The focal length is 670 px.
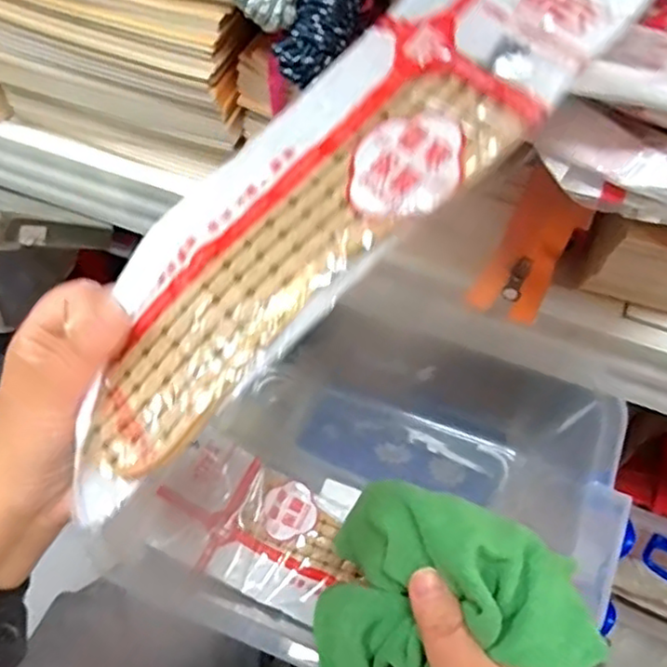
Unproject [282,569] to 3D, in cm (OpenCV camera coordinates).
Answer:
(-4.1, 18.6, 51.5)

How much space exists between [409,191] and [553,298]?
22.3 cm

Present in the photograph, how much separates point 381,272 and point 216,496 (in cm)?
22.1

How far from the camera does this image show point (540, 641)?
0.301 meters

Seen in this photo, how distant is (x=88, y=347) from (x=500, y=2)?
22.1 centimetres

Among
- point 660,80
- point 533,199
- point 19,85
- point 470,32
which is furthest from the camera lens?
point 19,85

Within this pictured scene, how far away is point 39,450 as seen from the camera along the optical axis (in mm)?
295

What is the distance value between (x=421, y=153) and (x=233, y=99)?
0.628 feet

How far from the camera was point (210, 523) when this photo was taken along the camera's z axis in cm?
51.2

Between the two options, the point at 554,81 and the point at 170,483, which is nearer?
the point at 554,81

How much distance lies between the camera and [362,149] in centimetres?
29.1

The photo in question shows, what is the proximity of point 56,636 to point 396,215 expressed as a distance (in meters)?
0.437

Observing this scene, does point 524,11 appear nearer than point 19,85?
Yes

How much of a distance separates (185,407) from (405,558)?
142mm

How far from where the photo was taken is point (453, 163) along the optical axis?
27.1 centimetres

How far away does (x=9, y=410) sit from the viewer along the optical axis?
0.302 m

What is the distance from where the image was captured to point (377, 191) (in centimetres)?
28.0

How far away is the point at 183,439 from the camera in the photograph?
0.271 m

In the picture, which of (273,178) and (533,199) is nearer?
(273,178)

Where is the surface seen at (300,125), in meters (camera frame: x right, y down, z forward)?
(-0.016, -0.094, 0.312)

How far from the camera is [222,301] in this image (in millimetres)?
286

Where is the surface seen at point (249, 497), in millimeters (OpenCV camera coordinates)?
(-68, 132, 526)

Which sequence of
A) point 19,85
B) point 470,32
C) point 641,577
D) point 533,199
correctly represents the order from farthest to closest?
point 641,577 → point 19,85 → point 533,199 → point 470,32
